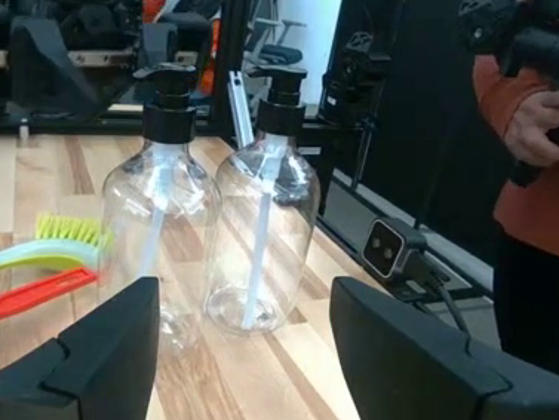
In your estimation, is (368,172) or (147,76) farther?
(368,172)

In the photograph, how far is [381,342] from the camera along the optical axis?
86mm

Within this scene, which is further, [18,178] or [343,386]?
[18,178]

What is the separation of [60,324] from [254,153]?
186mm

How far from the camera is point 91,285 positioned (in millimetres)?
377

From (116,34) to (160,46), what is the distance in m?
0.031

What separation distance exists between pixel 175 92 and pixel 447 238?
2562 millimetres

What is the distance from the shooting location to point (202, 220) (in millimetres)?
288

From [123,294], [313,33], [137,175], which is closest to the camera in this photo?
[123,294]

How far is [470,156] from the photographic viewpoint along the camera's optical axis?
2.489m

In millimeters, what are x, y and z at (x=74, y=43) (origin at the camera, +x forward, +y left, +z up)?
(264, 118, 96)

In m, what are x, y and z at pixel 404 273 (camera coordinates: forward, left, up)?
(0.451, -0.109, -0.057)

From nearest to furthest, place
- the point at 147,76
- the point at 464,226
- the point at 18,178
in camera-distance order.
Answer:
the point at 147,76
the point at 18,178
the point at 464,226

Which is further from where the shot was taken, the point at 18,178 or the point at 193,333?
the point at 18,178

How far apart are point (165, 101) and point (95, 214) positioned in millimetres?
273

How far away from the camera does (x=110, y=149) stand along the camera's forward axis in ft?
2.210

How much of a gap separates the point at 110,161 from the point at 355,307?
0.596 metres

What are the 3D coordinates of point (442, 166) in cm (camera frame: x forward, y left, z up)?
(260.6, -81.5, 21.8)

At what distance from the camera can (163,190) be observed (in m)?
0.273

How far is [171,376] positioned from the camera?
0.308m

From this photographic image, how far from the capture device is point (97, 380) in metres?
0.061

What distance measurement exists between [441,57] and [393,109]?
39.6 centimetres

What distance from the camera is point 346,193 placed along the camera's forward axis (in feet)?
10.570
